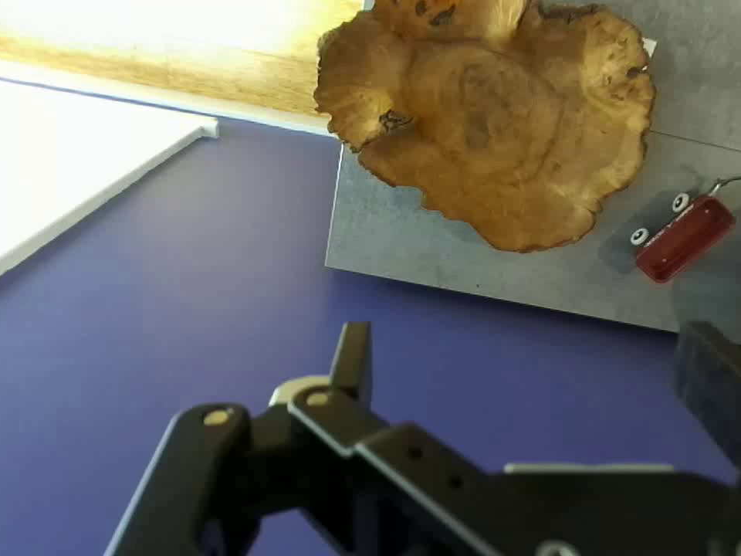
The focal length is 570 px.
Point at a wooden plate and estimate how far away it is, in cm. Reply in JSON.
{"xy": [499, 147], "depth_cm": 57.2}
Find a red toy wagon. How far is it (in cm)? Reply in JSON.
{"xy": [685, 239], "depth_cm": 59.1}
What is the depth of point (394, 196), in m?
0.610
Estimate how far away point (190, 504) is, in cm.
8.6
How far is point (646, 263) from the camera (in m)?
0.604
